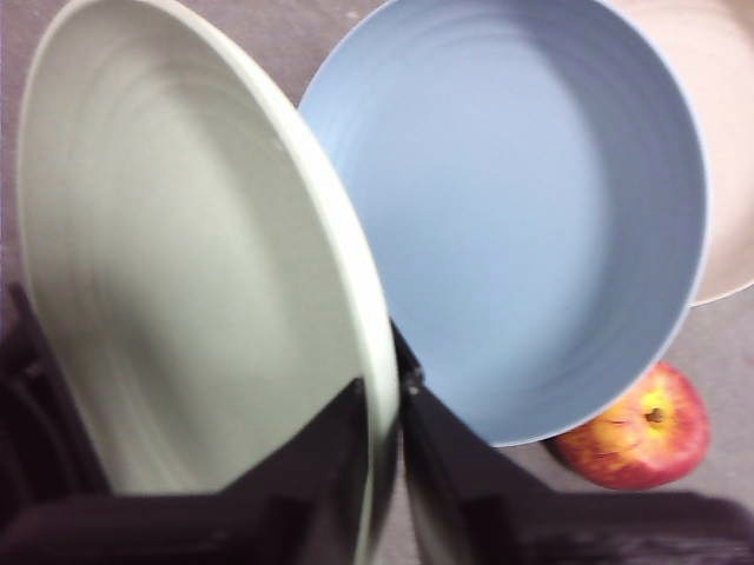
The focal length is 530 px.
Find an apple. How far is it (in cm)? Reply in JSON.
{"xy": [650, 438], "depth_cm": 26.4}
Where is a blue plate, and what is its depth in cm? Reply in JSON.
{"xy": [509, 140], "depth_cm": 23.7}
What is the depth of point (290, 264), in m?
0.148
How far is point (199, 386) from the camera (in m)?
0.190
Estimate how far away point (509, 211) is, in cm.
24.0
